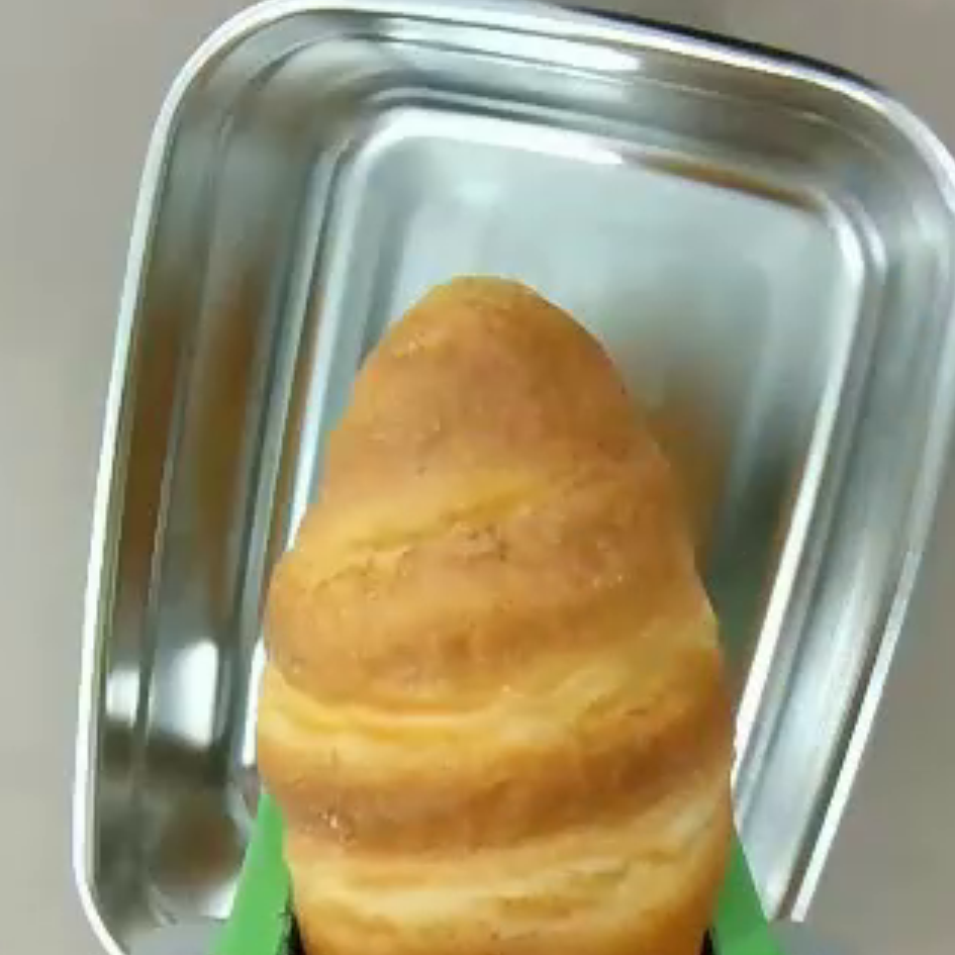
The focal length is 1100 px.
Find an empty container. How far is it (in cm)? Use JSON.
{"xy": [444, 201], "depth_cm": 19.5}
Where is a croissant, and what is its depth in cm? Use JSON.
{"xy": [495, 689], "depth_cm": 10.2}
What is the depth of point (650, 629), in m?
0.108
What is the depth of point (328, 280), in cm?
20.0
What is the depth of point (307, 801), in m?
0.107
